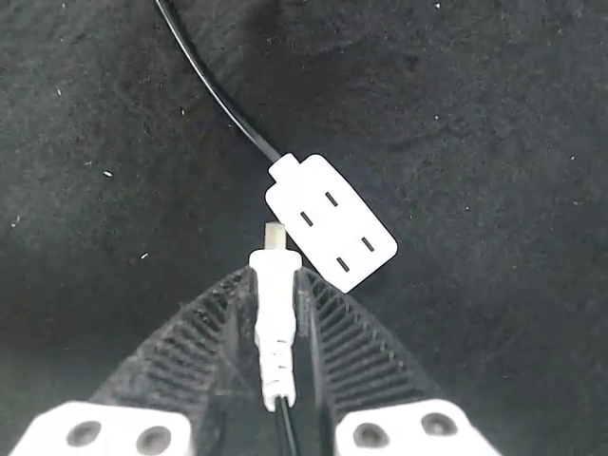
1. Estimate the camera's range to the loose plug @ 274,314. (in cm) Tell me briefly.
It's roughly 12.3 cm from the lens.
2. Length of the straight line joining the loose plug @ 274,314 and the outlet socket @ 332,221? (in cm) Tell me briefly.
The distance is about 5.0 cm.
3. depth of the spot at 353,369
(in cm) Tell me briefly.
Approximately 8.8 cm.
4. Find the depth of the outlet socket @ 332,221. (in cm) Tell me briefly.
About 16.1 cm from the camera.
